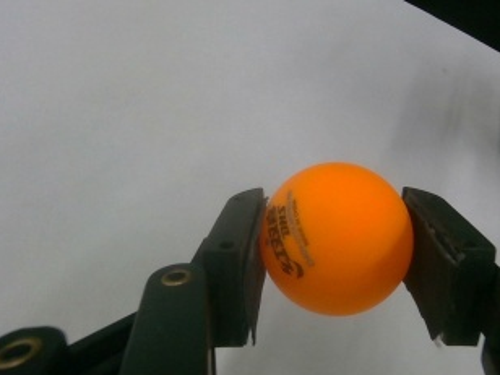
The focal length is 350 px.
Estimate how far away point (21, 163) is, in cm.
16.1
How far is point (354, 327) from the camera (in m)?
0.16
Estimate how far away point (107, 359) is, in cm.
6.3
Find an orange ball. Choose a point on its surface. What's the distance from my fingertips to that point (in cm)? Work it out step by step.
Where the fingertips would meet: pixel (328, 218), depth ~ 11.4 cm
Orange ball: pixel (335, 229), depth ~ 7.0 cm
Forward = object depth - fingertip depth = 7.0 - 11.4 = -4.4 cm
Right of the fingertips ~ -0.2 cm
Down from the fingertips ~ -0.1 cm
Distance = sqrt(forward**2 + right**2 + down**2) = sqrt((-4.4)**2 + (-0.2)**2 + (-0.1)**2) = 4.4 cm
